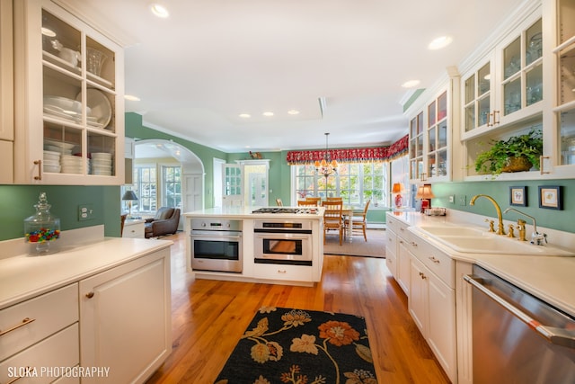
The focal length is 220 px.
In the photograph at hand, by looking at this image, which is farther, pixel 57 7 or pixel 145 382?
pixel 145 382

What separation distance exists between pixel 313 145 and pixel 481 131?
526 cm

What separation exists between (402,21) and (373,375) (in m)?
2.38

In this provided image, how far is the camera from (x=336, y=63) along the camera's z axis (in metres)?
1.91

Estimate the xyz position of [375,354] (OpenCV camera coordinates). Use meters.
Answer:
(0.68, 1.25, 1.67)

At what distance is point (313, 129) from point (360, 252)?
289 centimetres

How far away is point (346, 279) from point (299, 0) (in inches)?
119

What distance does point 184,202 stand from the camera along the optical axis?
6730mm

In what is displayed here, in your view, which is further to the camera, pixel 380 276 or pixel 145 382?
pixel 380 276

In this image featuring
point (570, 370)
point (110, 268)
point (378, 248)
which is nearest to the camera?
point (570, 370)

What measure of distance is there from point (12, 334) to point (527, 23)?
117 inches

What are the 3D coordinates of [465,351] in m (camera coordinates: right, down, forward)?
(1.03, 0.91, 1.25)

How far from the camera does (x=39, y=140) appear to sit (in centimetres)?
112

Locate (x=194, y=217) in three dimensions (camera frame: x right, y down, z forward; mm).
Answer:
(-1252, 339, 2934)

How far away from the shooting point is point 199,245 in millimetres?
2971

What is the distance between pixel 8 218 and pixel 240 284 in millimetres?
2183

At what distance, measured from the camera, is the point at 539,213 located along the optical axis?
150 cm

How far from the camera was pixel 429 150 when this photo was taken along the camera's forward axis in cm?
260

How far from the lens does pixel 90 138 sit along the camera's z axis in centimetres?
139

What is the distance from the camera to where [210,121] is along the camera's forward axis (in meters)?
4.42

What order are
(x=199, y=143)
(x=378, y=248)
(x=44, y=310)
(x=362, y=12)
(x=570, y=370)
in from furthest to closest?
1. (x=199, y=143)
2. (x=378, y=248)
3. (x=362, y=12)
4. (x=44, y=310)
5. (x=570, y=370)

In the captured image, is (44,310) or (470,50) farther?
(470,50)

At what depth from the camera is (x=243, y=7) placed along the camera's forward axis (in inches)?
51.9
